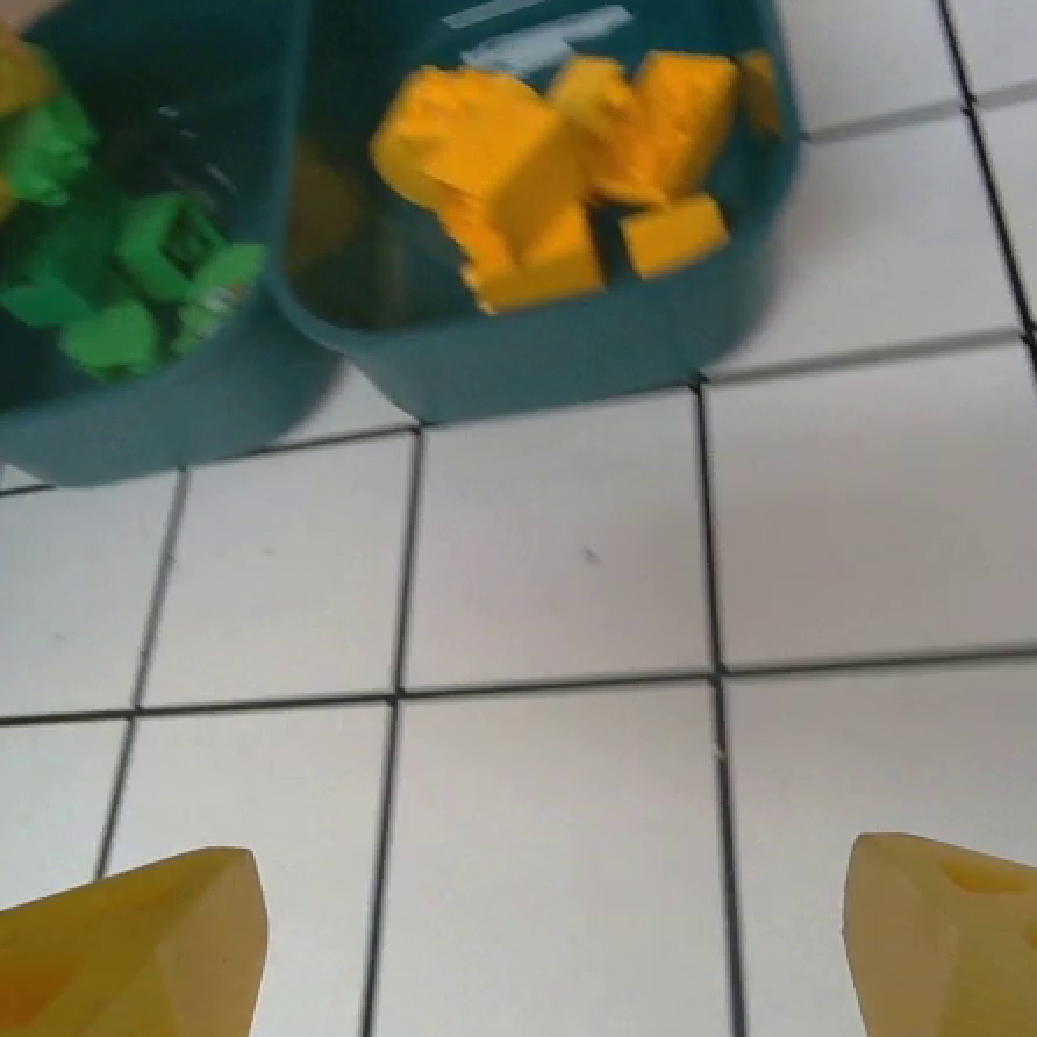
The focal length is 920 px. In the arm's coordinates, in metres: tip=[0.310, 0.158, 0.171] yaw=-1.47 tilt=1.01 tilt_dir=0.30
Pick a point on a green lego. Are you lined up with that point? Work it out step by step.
Green lego: at (166, 240)
Where the gripper would land if lowered straight down: (743, 992)
Offset right in the image ≈ -0.189 m
Offset up in the image ≈ 0.276 m
Image right, in the arm's axes = (cos(yaw), sin(yaw)) = (cos(-1.47), sin(-1.47)) = (0.101, -0.995)
Image up, in the arm's axes = (-sin(yaw), cos(yaw)) = (0.995, 0.101)
Move = offset right · image right + offset up · image up = -0.189 · (0.101, -0.995) + 0.276 · (0.995, 0.101) = (0.256, 0.216) m
New position = tip + move = (0.310, 0.158) + (0.256, 0.216) = (0.566, 0.374) m
Length of the move = √(0.256² + 0.216²) = 0.335 m
Lined up (within 0.02 m)? 0.335 ≥ 0.02, so no
